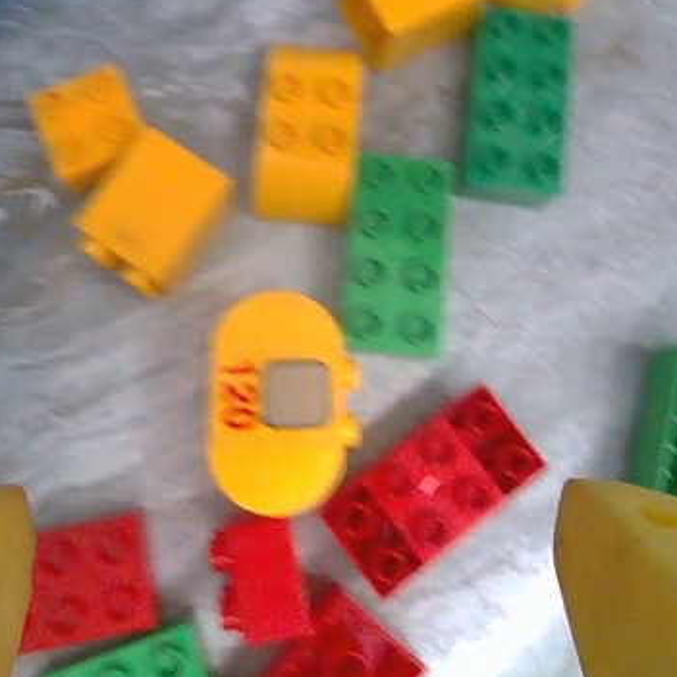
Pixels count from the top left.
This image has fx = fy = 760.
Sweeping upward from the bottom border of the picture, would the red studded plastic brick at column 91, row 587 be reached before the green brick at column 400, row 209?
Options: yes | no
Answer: yes
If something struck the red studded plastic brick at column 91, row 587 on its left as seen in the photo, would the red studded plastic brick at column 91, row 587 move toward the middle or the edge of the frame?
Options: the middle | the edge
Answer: the middle
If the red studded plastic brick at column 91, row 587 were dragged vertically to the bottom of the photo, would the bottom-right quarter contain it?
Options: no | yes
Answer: no
